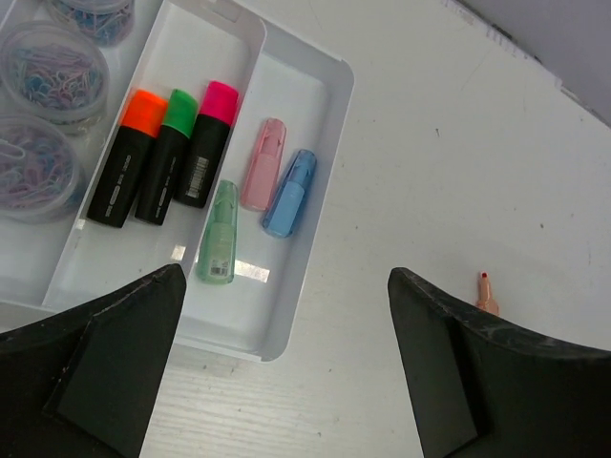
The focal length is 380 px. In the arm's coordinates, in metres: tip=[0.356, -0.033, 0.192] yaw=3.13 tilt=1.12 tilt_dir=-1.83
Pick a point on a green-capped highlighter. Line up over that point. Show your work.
Green-capped highlighter: at (217, 250)
Spot straight below the gripper: (196, 287)
Error right in the image ~ 0.012 m
Error up in the image ~ 0.029 m
Image right, in the arm's axes = (cos(yaw), sin(yaw)) = (cos(3.13), sin(3.13)) = (-1.000, 0.012)
Image up, in the arm's axes = (-sin(yaw), cos(yaw)) = (-0.012, -1.000)
Move = error right * image right + error up * image up = 0.012 * (-1.000, 0.012) + 0.029 * (-0.012, -1.000) = (-0.012, -0.029) m
Goal = tip + move = (0.356, -0.033) + (-0.012, -0.029) = (0.344, -0.062) m
Distance to move = sqrt((-0.012)**2 + (-0.029)**2) = 0.031 m
Already lined up (within 0.02 m)? 0.031 >= 0.02, so no
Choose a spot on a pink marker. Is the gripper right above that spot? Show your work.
Pink marker: at (262, 178)
Spot straight below the gripper: (196, 287)
Error right in the image ~ 0.048 m
Error up in the image ~ 0.093 m
Image right, in the arm's axes = (cos(yaw), sin(yaw)) = (cos(3.13), sin(3.13)) = (-1.000, 0.012)
Image up, in the arm's axes = (-sin(yaw), cos(yaw)) = (-0.012, -1.000)
Move = error right * image right + error up * image up = 0.048 * (-1.000, 0.012) + 0.093 * (-0.012, -1.000) = (-0.049, -0.092) m
Goal = tip + move = (0.356, -0.033) + (-0.049, -0.092) = (0.307, -0.125) m
Distance to move = sqrt((-0.049)**2 + (-0.092)**2) = 0.104 m
Lined up (within 0.02 m)? 0.104 >= 0.02, so no
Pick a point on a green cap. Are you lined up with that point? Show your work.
Green cap: at (181, 114)
Spot straight below the gripper: (196, 287)
Error right in the image ~ -0.023 m
Error up in the image ~ 0.132 m
Image right, in the arm's axes = (cos(yaw), sin(yaw)) = (cos(3.13), sin(3.13)) = (-1.000, 0.012)
Image up, in the arm's axes = (-sin(yaw), cos(yaw)) = (-0.012, -1.000)
Move = error right * image right + error up * image up = -0.023 * (-1.000, 0.012) + 0.132 * (-0.012, -1.000) = (0.021, -0.132) m
Goal = tip + move = (0.356, -0.033) + (0.021, -0.132) = (0.377, -0.165) m
Distance to move = sqrt(0.021**2 + (-0.132)**2) = 0.134 m
Lined up (within 0.02 m)? 0.134 >= 0.02, so no
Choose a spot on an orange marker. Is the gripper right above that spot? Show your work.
Orange marker: at (489, 302)
Spot straight below the gripper: (196, 287)
Error right in the image ~ 0.325 m
Error up in the image ~ -0.014 m
Image right, in the arm's axes = (cos(yaw), sin(yaw)) = (cos(3.13), sin(3.13)) = (-1.000, 0.012)
Image up, in the arm's axes = (-sin(yaw), cos(yaw)) = (-0.012, -1.000)
Move = error right * image right + error up * image up = 0.325 * (-1.000, 0.012) + (-0.014) * (-0.012, -1.000) = (-0.325, 0.018) m
Goal = tip + move = (0.356, -0.033) + (-0.325, 0.018) = (0.031, -0.015) m
Distance to move = sqrt((-0.325)**2 + 0.018**2) = 0.325 m
Lined up (within 0.02 m)? 0.325 >= 0.02, so no
